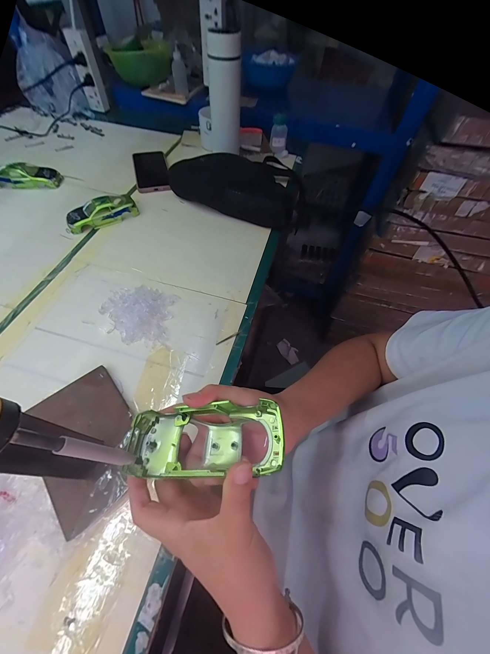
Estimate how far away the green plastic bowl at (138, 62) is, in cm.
75.6
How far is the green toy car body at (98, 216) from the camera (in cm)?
49.3
